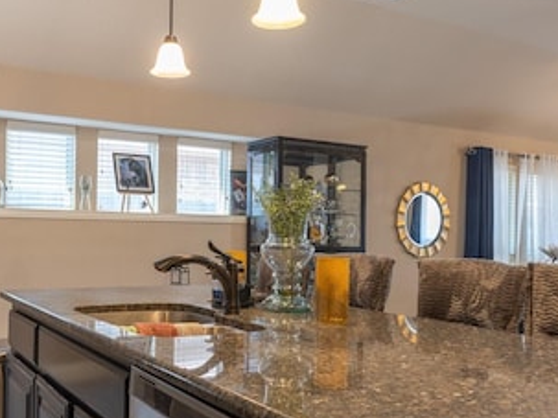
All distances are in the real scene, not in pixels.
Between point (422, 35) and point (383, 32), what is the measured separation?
0.40 metres

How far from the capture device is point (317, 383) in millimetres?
1133

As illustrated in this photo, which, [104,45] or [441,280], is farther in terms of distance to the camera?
[104,45]

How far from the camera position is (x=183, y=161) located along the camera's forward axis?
5.37 m

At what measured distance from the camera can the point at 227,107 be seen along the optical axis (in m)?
5.27

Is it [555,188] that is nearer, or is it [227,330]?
[227,330]

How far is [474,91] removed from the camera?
20.8 feet

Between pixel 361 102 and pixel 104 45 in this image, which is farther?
pixel 361 102

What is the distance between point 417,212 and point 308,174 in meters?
1.61

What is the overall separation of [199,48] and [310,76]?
113cm

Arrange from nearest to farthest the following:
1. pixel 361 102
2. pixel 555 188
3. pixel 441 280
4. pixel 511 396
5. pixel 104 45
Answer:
pixel 511 396
pixel 441 280
pixel 104 45
pixel 361 102
pixel 555 188

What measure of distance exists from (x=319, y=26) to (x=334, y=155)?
57.6 inches

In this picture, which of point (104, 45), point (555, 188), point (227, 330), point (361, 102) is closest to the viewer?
point (227, 330)

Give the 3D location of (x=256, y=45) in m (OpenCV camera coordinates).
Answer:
(-0.19, -1.25, 4.70)

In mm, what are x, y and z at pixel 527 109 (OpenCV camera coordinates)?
(2593, -1048, 7025)

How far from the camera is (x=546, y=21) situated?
17.1 feet

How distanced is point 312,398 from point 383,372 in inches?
11.7

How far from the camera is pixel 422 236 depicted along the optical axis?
22.0 feet

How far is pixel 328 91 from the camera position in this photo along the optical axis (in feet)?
18.4

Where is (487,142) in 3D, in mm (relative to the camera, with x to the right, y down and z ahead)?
(2291, -735, 7339)

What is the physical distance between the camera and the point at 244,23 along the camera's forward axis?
175 inches

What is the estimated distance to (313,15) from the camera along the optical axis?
15.1 ft

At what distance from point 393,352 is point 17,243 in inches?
137
